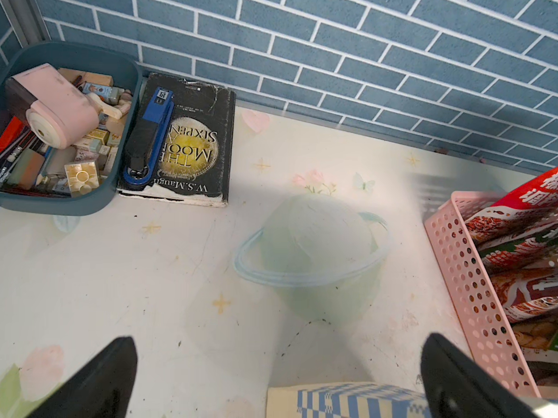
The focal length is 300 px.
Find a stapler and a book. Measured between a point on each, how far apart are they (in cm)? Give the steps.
Stapler: pixel (146, 138), depth ≈ 38.9 cm
Book: pixel (191, 177), depth ≈ 43.7 cm
Gap across the image ≈ 6.6 cm
Depth gap = 43.7 - 38.9 = 4.8 cm
Straight-line distance = √(gap across the image² + depth gap²) = √(6.6² + 4.8²) = 8.2 cm
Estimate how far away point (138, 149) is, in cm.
37.6
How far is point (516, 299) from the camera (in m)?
0.420
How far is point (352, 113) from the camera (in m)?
0.603
